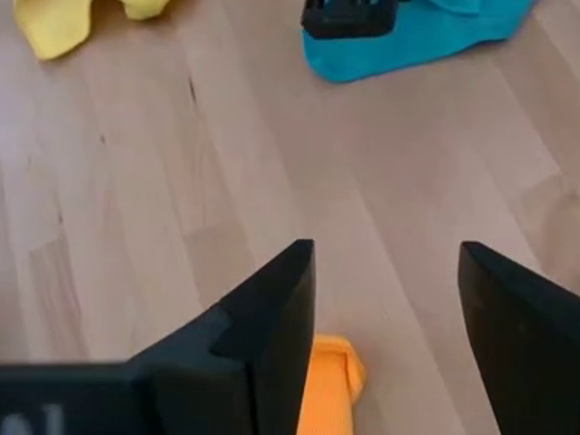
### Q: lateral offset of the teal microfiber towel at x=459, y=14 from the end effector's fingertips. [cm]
That's 8.0 cm to the right.

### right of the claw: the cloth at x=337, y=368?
No

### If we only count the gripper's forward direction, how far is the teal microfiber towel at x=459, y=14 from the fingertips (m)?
The teal microfiber towel at x=459, y=14: 0.331 m.

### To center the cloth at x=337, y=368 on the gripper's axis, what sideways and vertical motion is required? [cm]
Go 1.9 cm to the left and 16.2 cm down.

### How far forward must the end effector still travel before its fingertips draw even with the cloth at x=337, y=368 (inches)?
6.0 in ahead.

